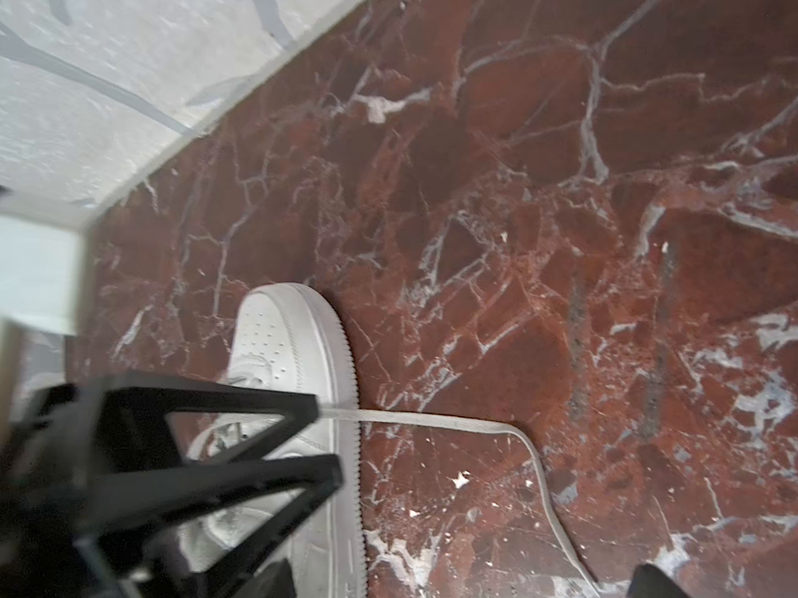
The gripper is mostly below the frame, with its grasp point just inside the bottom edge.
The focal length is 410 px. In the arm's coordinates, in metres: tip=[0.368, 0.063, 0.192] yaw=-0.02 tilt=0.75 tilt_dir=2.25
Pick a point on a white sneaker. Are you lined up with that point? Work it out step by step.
White sneaker: pixel (288, 354)
Spot straight below the gripper: (606, 457)
Offset right in the image ≈ -0.226 m
Offset up in the image ≈ 0.063 m
Image right, in the arm's axes = (cos(yaw), sin(yaw)) = (cos(-0.02), sin(-0.02)) = (1.000, -0.020)
Image up, in the arm's axes = (-sin(yaw), cos(yaw)) = (0.020, 1.000)
Move = offset right × image right + offset up × image up = -0.226 × (1.000, -0.020) + 0.063 × (0.020, 1.000) = (-0.225, 0.068) m
New position = tip + move = (0.368, 0.063) + (-0.225, 0.068) = (0.143, 0.131) m
Distance to move = √((-0.225)² + 0.068²) = 0.235 m
Lined up (within 0.02 m)? 0.235 ≥ 0.02, so no
